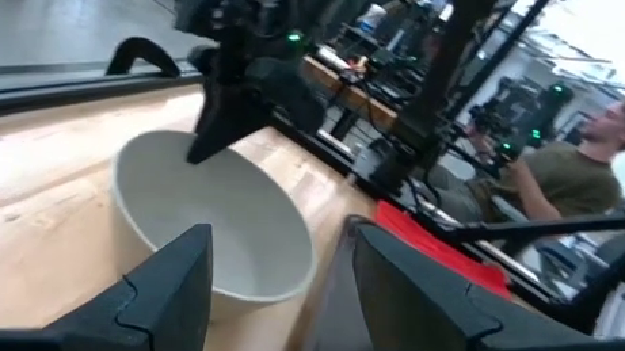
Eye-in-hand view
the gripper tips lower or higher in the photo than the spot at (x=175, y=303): higher
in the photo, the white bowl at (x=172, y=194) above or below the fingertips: above
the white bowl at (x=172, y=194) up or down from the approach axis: down
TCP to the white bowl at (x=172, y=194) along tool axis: 25.4 centimetres
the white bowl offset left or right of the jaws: left by 7.7 centimetres
